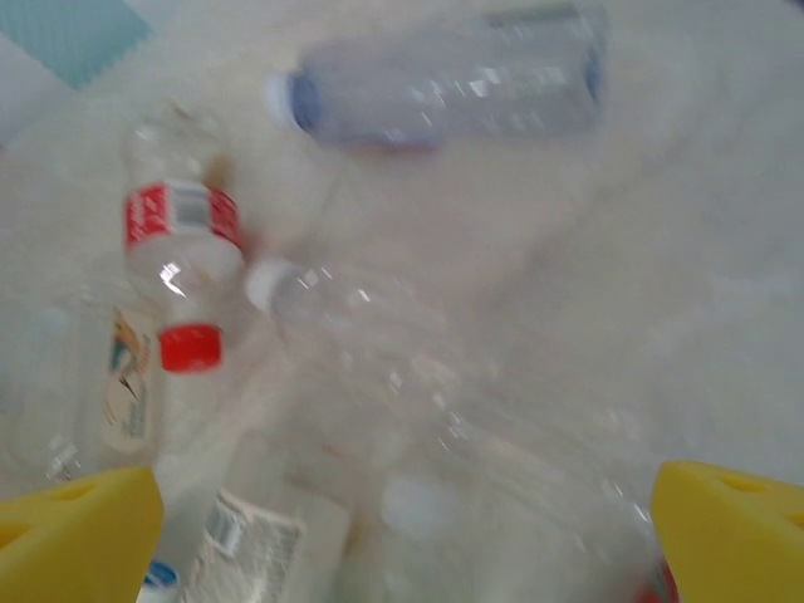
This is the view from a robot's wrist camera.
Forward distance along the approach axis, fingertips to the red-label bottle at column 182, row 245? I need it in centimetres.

17.2 centimetres

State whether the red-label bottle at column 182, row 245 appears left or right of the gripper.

Left

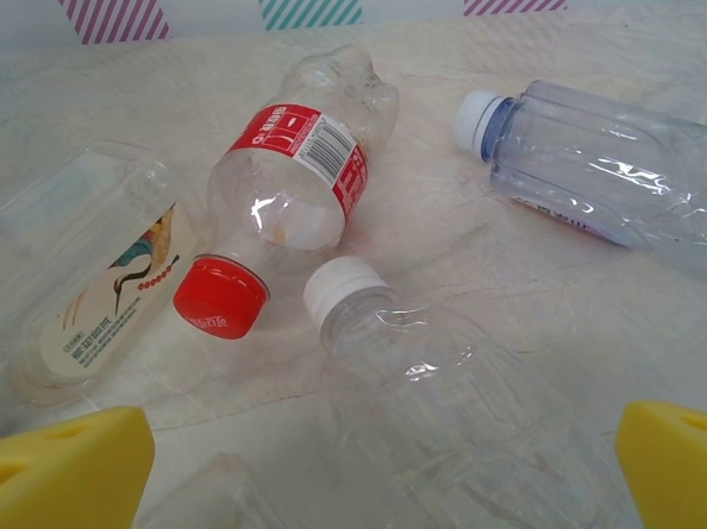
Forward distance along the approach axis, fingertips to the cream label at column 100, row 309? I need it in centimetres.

8.0 centimetres

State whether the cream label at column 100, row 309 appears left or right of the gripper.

Left

